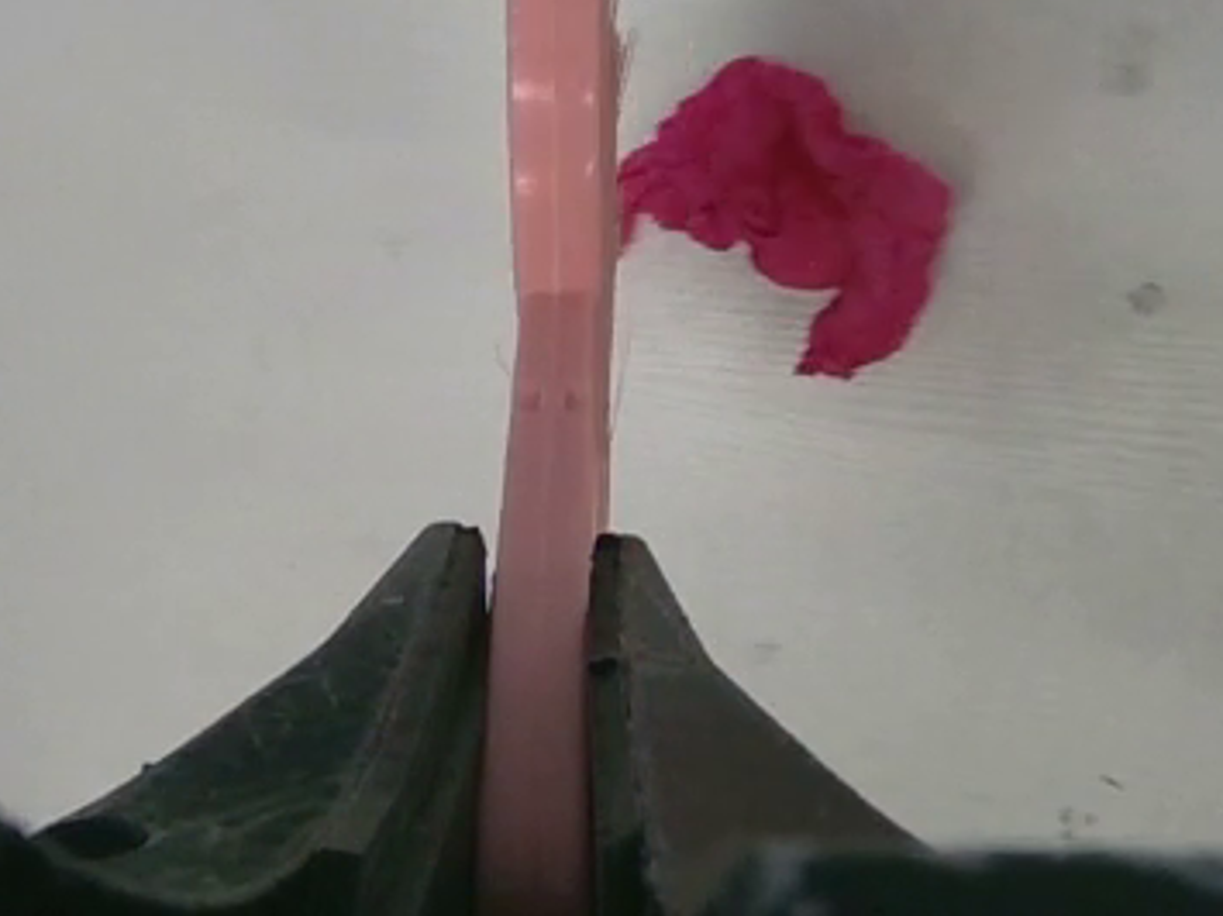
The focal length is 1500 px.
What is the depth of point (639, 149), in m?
0.344
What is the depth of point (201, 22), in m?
0.377
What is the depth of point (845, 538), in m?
0.356
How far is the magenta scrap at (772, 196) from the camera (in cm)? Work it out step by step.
Physical size ≈ 7.2 cm
Opposite edges: (667, 114), (922, 313)
Size in pixels = √((922 - 667)² + (313 - 114)²) = 323 px
Depth = focal length · physical size / size in pixels = 1500 · 7.2 / 323 = 33.4 cm
